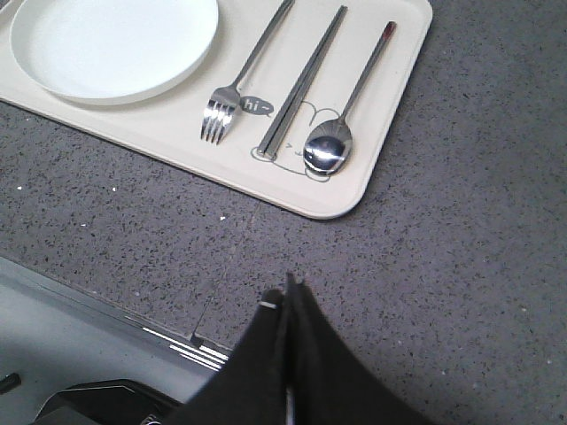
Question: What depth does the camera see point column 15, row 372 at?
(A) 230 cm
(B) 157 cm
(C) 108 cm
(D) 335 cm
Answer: C

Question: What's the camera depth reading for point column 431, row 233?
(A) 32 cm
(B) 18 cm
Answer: A

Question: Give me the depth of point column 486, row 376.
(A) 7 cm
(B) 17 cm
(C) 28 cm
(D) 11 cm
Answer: C

